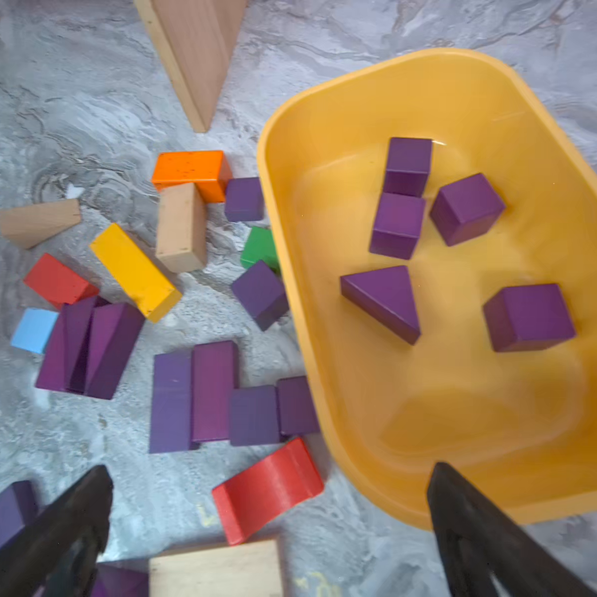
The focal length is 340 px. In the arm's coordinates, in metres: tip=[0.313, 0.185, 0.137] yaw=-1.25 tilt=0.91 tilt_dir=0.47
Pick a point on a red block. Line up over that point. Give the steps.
Red block: pixel (262, 492)
Where the gripper would land: (298, 473)
Error right in the picture ≈ -0.023 m
Error up in the picture ≈ -0.009 m
Picture right, in the arm's axes = (cos(yaw), sin(yaw)) = (cos(-1.25), sin(-1.25)) = (0.315, -0.949)
Picture up, in the arm's axes = (-sin(yaw), cos(yaw)) = (0.949, 0.315)
Move = error right * picture right + error up * picture up = -0.023 * (0.315, -0.949) + (-0.009) * (0.949, 0.315) = (-0.016, 0.019) m
Goal = tip + move = (0.313, 0.185) + (-0.016, 0.019) = (0.297, 0.204) m
Distance to move = sqrt((-0.016)^2 + 0.019^2) = 0.025 m
Lined up already (within 0.02 m)? 0.025 >= 0.02, so no
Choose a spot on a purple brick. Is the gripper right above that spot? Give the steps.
Purple brick: pixel (528, 314)
Where the gripper would land: (298, 473)
Error right in the picture ≈ 0.128 m
Error up in the picture ≈ 0.075 m
Picture right, in the arm's axes = (cos(yaw), sin(yaw)) = (cos(-1.25), sin(-1.25)) = (0.315, -0.949)
Picture up, in the arm's axes = (-sin(yaw), cos(yaw)) = (0.949, 0.315)
Move = error right * picture right + error up * picture up = 0.128 * (0.315, -0.949) + 0.075 * (0.949, 0.315) = (0.111, -0.098) m
Goal = tip + move = (0.313, 0.185) + (0.111, -0.098) = (0.424, 0.087) m
Distance to move = sqrt(0.111^2 + (-0.098)^2) = 0.148 m
Lined up (within 0.02 m)? 0.148 >= 0.02, so no
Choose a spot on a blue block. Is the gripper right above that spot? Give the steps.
Blue block: pixel (37, 324)
Where the gripper would land: (298, 473)
Error right in the picture ≈ -0.191 m
Error up in the picture ≈ 0.089 m
Picture right, in the arm's axes = (cos(yaw), sin(yaw)) = (cos(-1.25), sin(-1.25)) = (0.315, -0.949)
Picture up, in the arm's axes = (-sin(yaw), cos(yaw)) = (0.949, 0.315)
Move = error right * picture right + error up * picture up = -0.191 * (0.315, -0.949) + 0.089 * (0.949, 0.315) = (0.024, 0.209) m
Goal = tip + move = (0.313, 0.185) + (0.024, 0.209) = (0.337, 0.394) m
Distance to move = sqrt(0.024^2 + 0.209^2) = 0.210 m
Lined up (within 0.02 m)? 0.210 >= 0.02, so no
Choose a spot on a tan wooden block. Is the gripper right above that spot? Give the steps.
Tan wooden block: pixel (179, 247)
Where the gripper would land: (298, 473)
Error right in the picture ≈ -0.084 m
Error up in the picture ≈ 0.138 m
Picture right, in the arm's axes = (cos(yaw), sin(yaw)) = (cos(-1.25), sin(-1.25)) = (0.315, -0.949)
Picture up, in the arm's axes = (-sin(yaw), cos(yaw)) = (0.949, 0.315)
Move = error right * picture right + error up * picture up = -0.084 * (0.315, -0.949) + 0.138 * (0.949, 0.315) = (0.105, 0.123) m
Goal = tip + move = (0.313, 0.185) + (0.105, 0.123) = (0.418, 0.308) m
Distance to move = sqrt(0.105^2 + 0.123^2) = 0.162 m
Lined up (within 0.02 m)? 0.162 >= 0.02, so no
